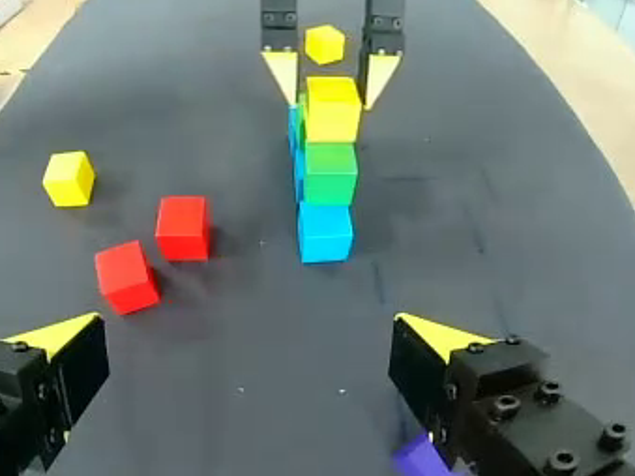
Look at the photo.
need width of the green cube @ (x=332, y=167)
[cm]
Roughly 3.0 cm
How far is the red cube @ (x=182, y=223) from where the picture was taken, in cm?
Roughly 24.2 cm
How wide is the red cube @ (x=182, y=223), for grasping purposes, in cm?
Roughly 3.3 cm
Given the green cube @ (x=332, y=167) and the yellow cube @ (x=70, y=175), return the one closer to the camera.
The green cube
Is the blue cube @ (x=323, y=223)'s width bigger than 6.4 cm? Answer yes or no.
No
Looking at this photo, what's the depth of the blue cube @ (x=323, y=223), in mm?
Roughly 238 mm
